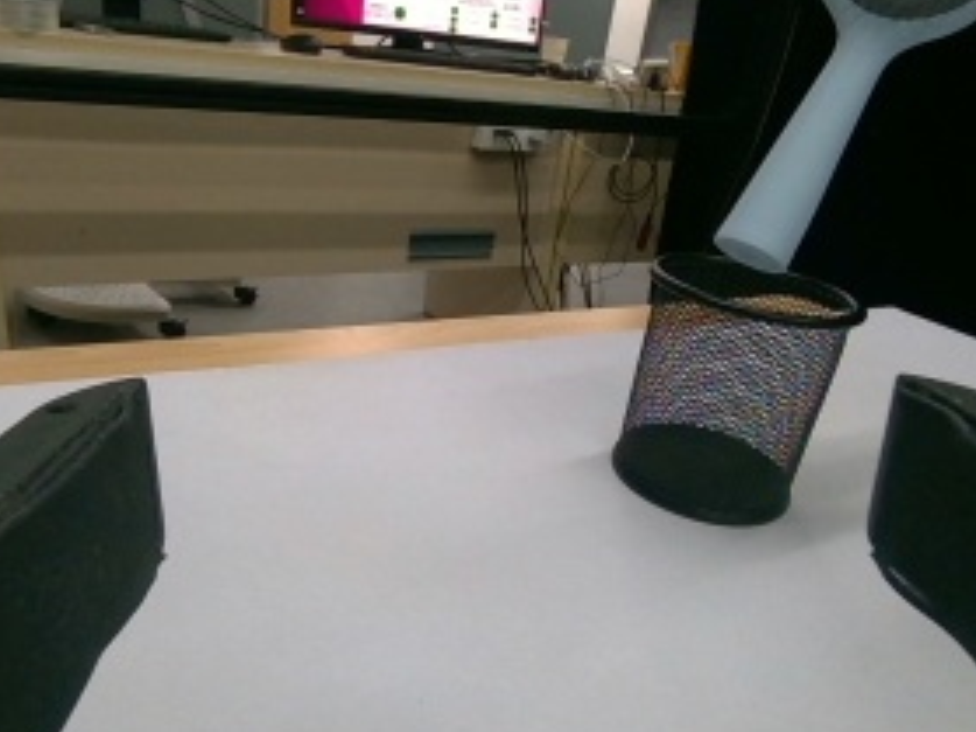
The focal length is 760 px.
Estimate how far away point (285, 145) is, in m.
1.416
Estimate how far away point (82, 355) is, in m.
0.458
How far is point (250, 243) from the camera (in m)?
1.475
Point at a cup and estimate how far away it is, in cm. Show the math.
Location: (746, 327)
Endpoints: (638, 371), (815, 413)
Size in pixels = √((815 - 638)² + (413 - 371)²) = 182 px
Real size ≈ 7.4 cm
Depth = focal length × real size / size in pixels = 760 × 7.4 / 182 = 30.9 cm
